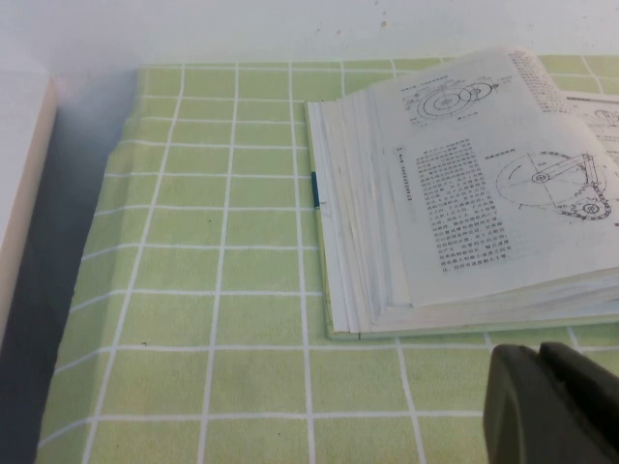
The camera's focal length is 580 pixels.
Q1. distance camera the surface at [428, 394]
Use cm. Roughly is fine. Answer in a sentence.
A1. From where the picture was taken, the surface at [428, 394] is about 30 centimetres away.

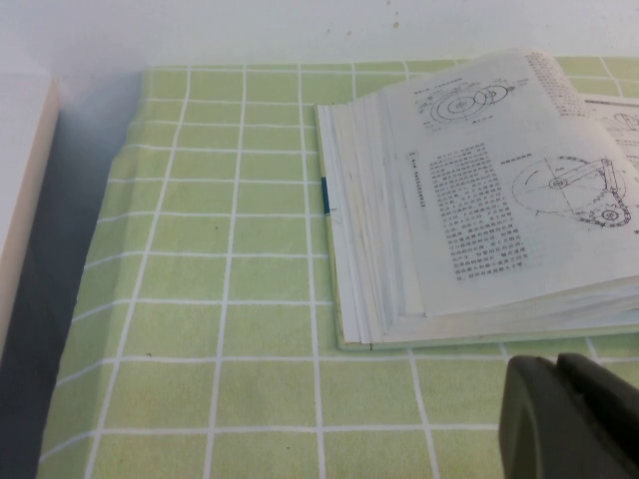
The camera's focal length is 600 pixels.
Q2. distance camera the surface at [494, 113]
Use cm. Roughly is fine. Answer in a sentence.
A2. From where the picture was taken, the surface at [494, 113] is about 44 centimetres away.

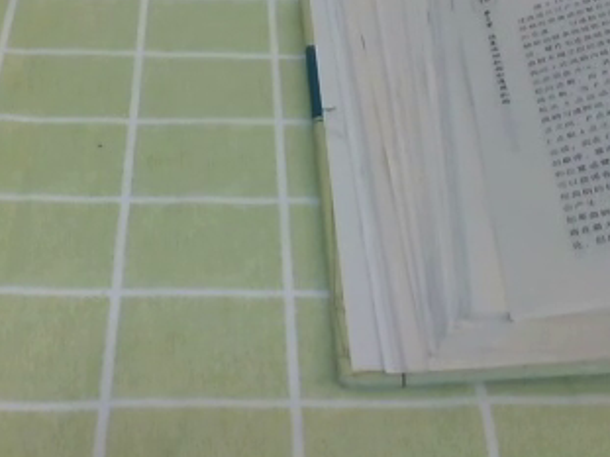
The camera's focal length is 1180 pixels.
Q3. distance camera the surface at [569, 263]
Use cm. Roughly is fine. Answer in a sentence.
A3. From where the picture was taken, the surface at [569, 263] is about 34 centimetres away.

